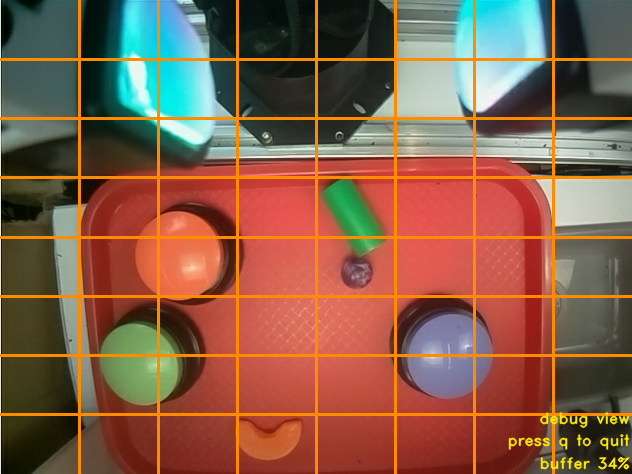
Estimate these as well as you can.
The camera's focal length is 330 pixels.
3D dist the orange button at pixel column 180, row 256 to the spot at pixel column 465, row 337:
23.4 centimetres
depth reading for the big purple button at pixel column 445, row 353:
25.1 centimetres
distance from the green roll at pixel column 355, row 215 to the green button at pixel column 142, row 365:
21.5 centimetres
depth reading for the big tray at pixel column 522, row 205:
28.1 centimetres
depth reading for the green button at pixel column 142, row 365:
25.9 centimetres
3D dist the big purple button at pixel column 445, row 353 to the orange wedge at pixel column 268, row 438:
17.8 centimetres
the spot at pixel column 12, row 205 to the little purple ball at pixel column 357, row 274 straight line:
33.1 centimetres
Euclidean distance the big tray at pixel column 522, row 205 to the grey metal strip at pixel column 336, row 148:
17.2 centimetres
